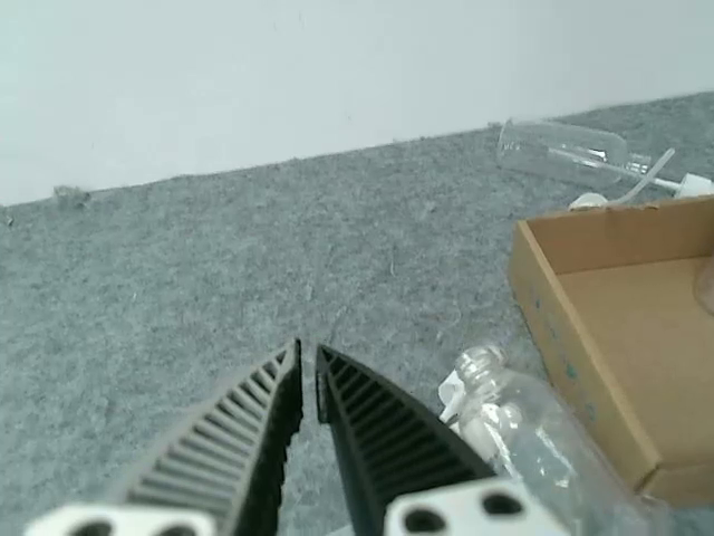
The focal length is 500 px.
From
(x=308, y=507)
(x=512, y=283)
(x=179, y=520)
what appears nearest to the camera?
(x=179, y=520)

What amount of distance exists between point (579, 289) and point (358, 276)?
175 mm

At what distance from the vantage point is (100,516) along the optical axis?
2.81 inches

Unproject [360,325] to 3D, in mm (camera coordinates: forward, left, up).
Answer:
(399, -4, -42)

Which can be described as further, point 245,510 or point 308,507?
point 308,507

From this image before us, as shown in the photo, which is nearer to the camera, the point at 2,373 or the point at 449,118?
the point at 2,373

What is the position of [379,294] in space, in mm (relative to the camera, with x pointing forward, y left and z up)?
(421, -20, -19)

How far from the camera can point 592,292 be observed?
36.6 cm

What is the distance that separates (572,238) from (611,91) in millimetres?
328

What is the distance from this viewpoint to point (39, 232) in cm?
53.8

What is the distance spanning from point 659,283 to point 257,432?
0.361 metres

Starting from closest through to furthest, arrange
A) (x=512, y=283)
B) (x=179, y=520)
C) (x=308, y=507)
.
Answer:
1. (x=179, y=520)
2. (x=308, y=507)
3. (x=512, y=283)

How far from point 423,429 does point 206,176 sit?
0.527 metres

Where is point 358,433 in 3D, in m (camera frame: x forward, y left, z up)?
(0.096, 0.000, -0.031)

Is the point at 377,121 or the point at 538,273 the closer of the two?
the point at 538,273

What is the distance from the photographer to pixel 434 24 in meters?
0.525

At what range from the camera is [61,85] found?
52.5 centimetres

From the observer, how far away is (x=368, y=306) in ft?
1.352

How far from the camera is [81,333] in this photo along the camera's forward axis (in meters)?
0.427

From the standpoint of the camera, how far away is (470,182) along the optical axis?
1.698 ft

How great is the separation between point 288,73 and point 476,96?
0.707 ft

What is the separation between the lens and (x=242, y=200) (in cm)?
53.1

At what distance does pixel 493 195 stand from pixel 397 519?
46.0 centimetres
